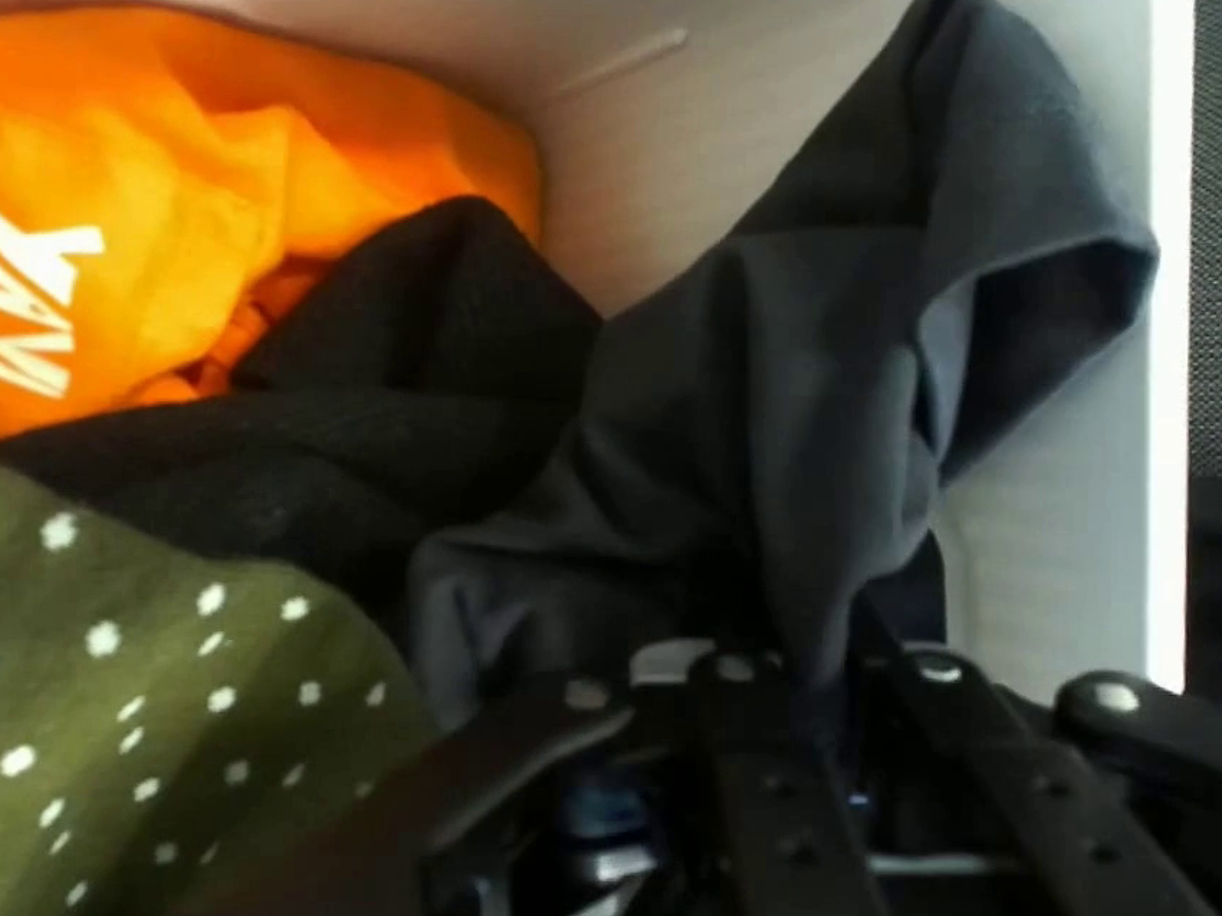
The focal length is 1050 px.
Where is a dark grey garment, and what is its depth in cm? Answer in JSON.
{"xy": [917, 284], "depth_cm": 12.9}
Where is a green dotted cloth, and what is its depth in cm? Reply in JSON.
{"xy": [10, 708], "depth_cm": 13.1}
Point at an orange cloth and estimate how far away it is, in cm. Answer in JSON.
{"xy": [94, 176], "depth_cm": 15.8}
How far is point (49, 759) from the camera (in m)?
0.13
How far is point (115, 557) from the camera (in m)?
0.14
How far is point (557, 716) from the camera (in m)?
0.12
